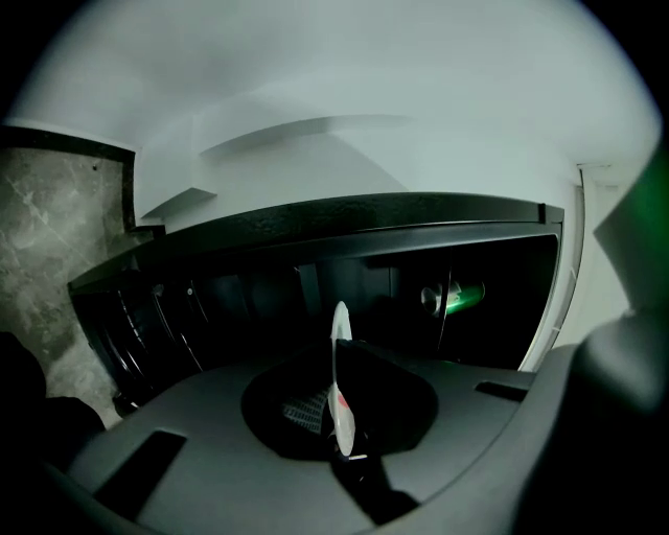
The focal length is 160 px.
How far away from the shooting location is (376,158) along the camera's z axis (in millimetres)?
412

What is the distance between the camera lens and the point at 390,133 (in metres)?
0.392

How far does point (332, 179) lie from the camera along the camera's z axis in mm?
429

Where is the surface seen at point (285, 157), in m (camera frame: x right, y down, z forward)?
(-0.144, -0.323, 0.414)

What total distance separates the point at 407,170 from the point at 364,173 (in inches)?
5.37

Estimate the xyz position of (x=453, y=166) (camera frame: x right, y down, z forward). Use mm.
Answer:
(400, -327, 406)

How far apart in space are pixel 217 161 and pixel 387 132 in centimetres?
56.1

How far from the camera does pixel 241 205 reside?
17.86 inches

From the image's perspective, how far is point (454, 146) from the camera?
391 mm

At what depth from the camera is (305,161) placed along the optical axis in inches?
16.42

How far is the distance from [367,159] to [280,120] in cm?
26.5

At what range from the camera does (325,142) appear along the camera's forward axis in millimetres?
403

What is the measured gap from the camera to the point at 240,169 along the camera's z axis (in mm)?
425

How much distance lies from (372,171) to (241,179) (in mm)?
411

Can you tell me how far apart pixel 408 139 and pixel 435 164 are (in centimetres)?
11.8

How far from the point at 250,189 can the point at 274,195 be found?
0.290 ft

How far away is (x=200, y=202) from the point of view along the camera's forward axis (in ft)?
1.502

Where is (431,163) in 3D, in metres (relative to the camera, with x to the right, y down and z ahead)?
(0.312, -0.322, 0.409)
